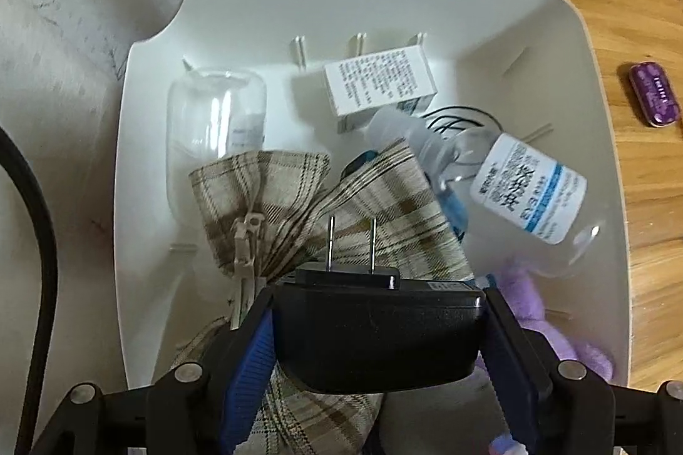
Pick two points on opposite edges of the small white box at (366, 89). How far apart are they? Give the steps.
Actual size: about 5.7 cm
Opposite edges: (330, 99), (430, 73)
Size in the image = sqrt((430 - 330)^2 + (99 - 73)^2) = 103 px
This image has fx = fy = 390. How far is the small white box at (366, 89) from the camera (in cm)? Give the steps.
Depth = focal length * actual size / size in the image = 390 * 5.7 / 103 = 21.6 cm
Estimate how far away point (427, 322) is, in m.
0.099
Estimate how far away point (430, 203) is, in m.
0.162
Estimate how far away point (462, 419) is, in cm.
14.4
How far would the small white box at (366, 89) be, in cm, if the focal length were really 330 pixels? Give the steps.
Depth = focal length * actual size / size in the image = 330 * 5.7 / 103 = 18.3 cm
